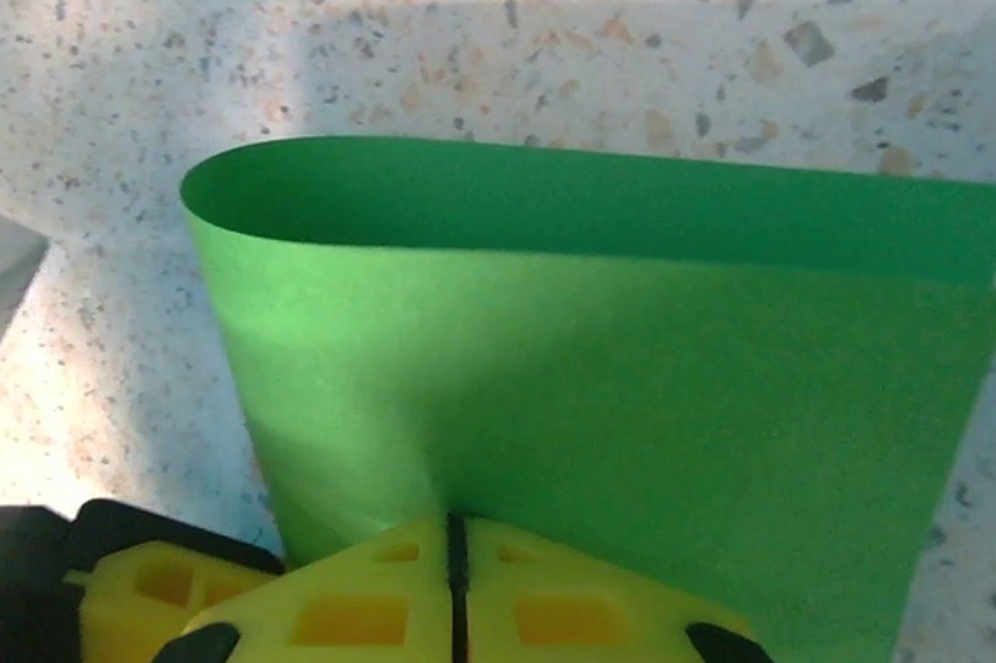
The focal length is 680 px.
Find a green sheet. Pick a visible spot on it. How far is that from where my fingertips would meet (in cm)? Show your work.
Where the fingertips would meet: at (459, 551), depth ≈ 9.3 cm
Green sheet: at (694, 372), depth ≈ 7.2 cm
Ahead = object depth − fingertip depth = 7.2 − 9.3 = -2.1 cm
Right of the fingertips ≈ 2.5 cm
Down from the fingertips ≈ -2.7 cm
Total distance = √(ahead² + right² + down²) = √((-2.1)² + 2.5² + (-2.7)²) = 4.2 cm
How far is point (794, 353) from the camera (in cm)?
6.7
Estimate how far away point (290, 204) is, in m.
0.10
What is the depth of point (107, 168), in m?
0.15
